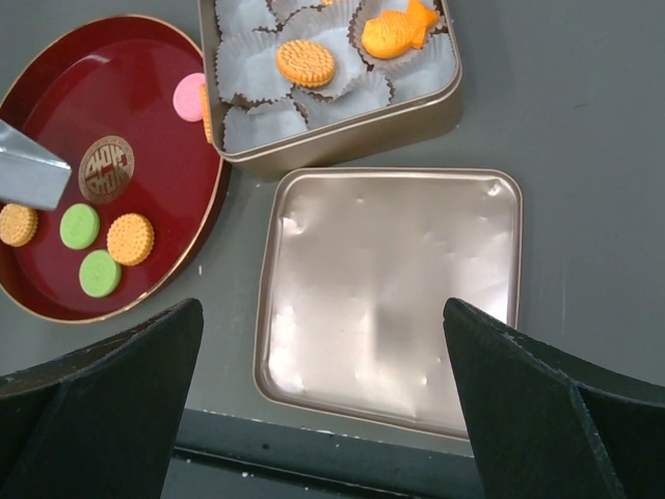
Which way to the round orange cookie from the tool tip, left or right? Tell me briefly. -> Left, I think.
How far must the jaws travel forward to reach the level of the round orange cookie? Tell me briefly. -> 24.7 cm along the approach axis.
